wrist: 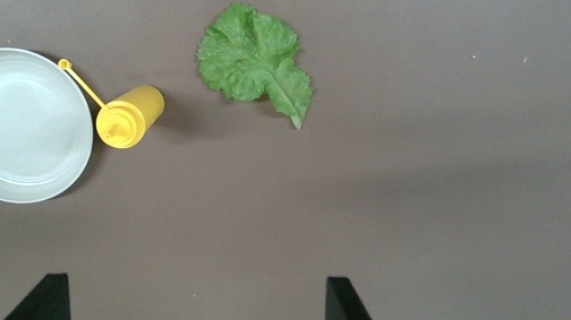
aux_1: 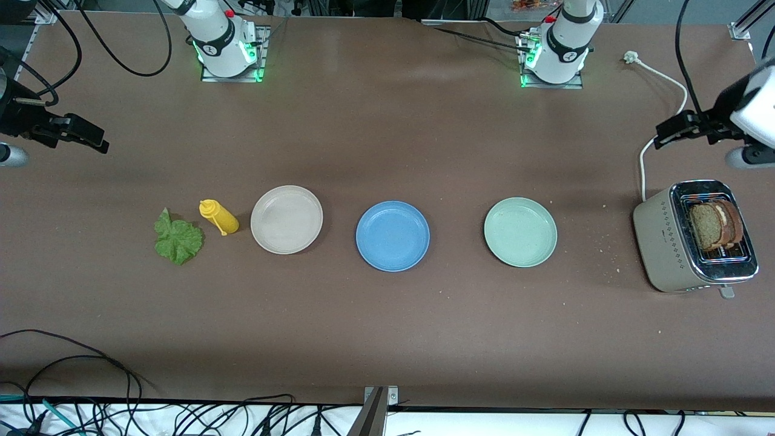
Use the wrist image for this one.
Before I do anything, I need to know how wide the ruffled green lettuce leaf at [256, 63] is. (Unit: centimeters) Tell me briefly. Something like 14.5 centimetres.
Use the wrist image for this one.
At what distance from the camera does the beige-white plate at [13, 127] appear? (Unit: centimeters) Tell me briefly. Close to 55.9 centimetres.
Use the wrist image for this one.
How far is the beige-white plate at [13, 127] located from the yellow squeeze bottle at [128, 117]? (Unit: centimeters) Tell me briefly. approx 23.7 centimetres
